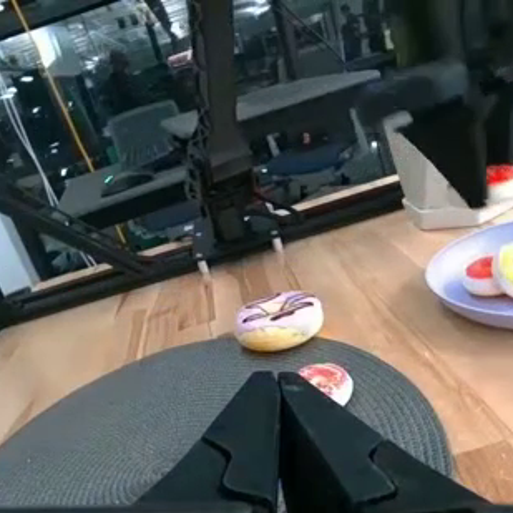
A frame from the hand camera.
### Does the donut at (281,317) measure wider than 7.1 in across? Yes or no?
No.

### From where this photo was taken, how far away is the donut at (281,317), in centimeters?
47.3

